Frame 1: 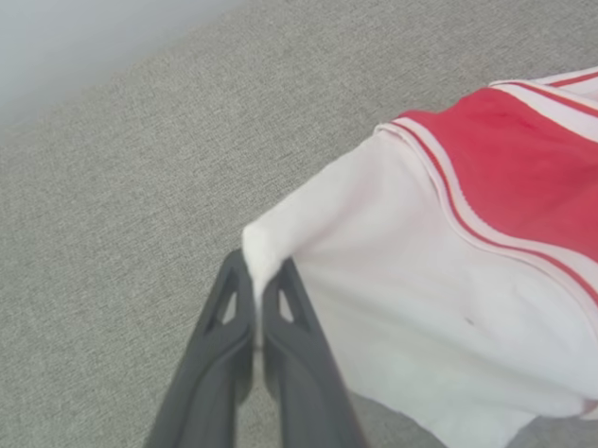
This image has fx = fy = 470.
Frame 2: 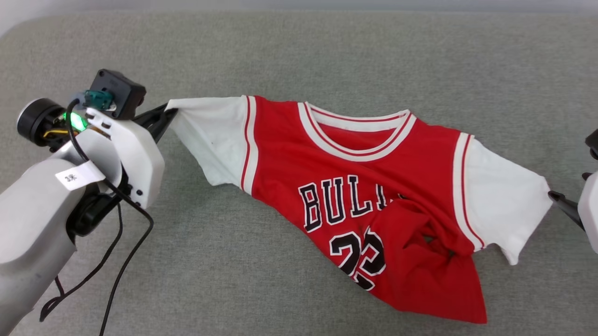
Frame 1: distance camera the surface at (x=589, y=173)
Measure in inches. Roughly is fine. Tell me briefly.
Approximately 8 in.
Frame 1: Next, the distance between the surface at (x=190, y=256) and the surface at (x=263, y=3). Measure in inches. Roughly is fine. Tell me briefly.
roughly 8 in
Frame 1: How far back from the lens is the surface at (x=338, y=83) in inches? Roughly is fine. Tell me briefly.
The depth is 10 in.
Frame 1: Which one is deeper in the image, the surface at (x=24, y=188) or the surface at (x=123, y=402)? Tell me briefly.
The surface at (x=24, y=188), by depth.
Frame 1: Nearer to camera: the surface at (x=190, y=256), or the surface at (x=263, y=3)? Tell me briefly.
It looks like the surface at (x=190, y=256) is nearer.
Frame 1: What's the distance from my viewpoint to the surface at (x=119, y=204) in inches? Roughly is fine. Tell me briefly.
The depth is 10 in.
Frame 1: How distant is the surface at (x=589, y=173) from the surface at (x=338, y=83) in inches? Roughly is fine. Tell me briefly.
My estimate is 5 in.
